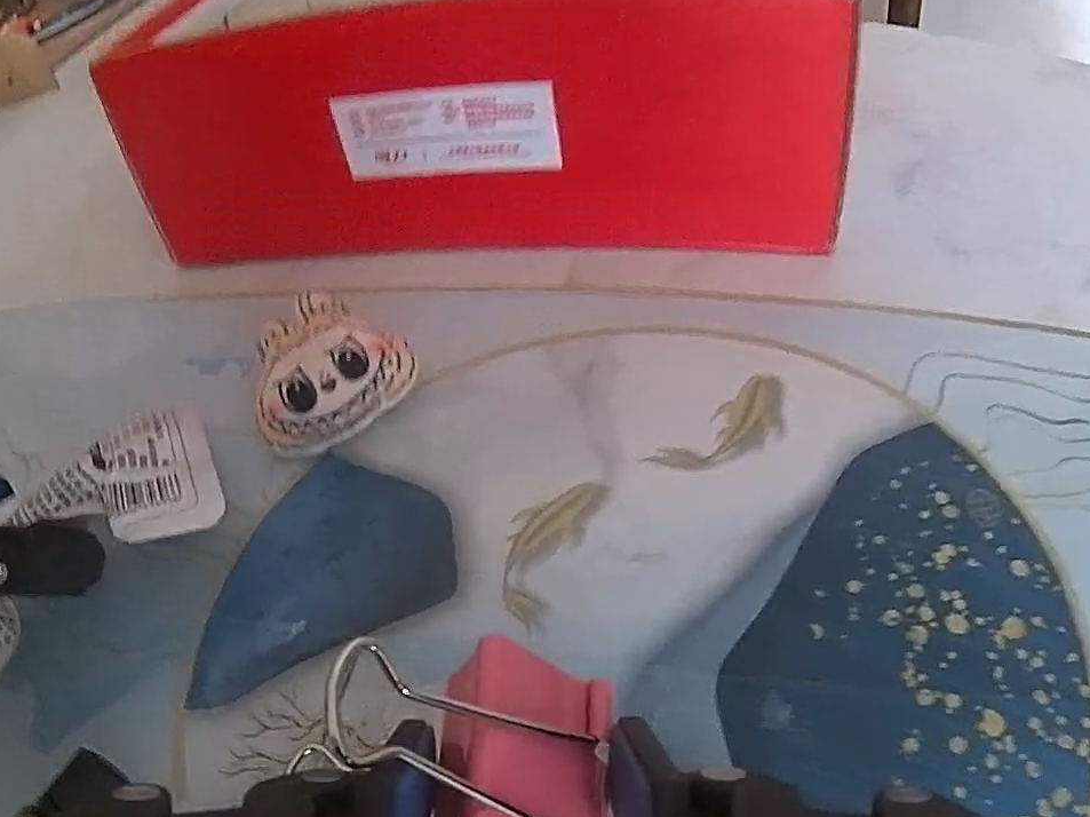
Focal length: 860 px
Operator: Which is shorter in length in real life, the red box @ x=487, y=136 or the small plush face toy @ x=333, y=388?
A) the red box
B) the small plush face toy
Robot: B
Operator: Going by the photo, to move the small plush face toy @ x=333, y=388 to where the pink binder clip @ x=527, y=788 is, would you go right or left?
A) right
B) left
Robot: A
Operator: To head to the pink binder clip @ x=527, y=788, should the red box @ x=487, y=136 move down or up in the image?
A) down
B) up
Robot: A
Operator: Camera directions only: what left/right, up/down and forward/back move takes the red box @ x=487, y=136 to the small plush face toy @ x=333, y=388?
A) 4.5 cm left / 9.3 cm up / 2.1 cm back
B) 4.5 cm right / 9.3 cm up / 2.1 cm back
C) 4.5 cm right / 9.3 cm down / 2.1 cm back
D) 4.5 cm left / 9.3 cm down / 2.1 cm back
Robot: D
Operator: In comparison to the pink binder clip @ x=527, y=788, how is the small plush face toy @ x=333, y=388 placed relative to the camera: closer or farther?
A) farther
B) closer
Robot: A
